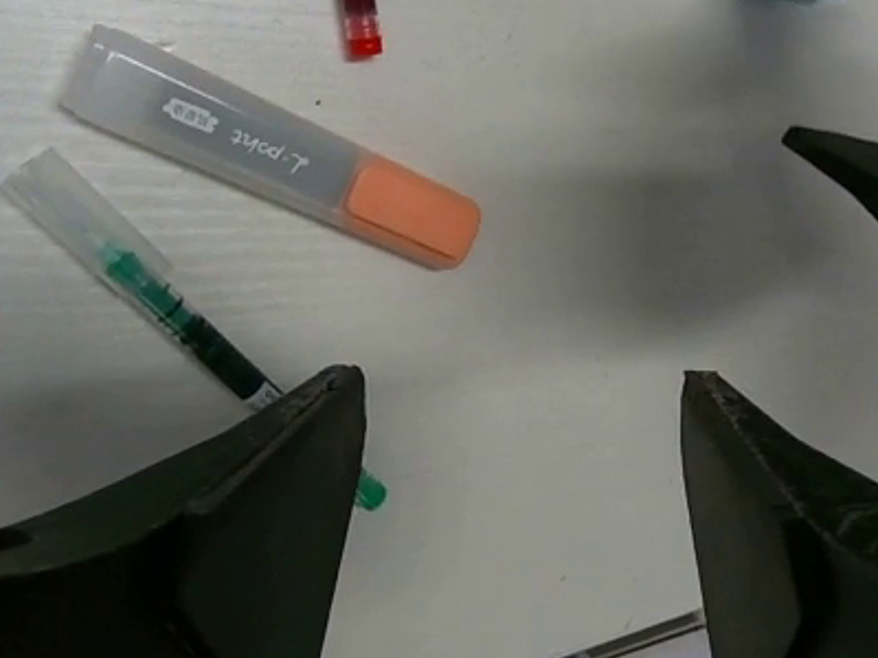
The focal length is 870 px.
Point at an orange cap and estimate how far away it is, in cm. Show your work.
Location: (398, 207)
Endpoints: (395, 249), (427, 179)
Apparent span = sqrt((427 - 395)^2 + (249 - 179)^2) = 77 px
Real span ≈ 2.3 cm
Depth = focal length * real span / apparent span = 870 * 2.3 / 77 = 26.0 cm
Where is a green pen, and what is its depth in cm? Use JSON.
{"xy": [47, 185], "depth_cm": 20.9}
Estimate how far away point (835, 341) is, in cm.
39.6
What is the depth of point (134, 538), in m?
0.074
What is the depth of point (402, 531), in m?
0.291
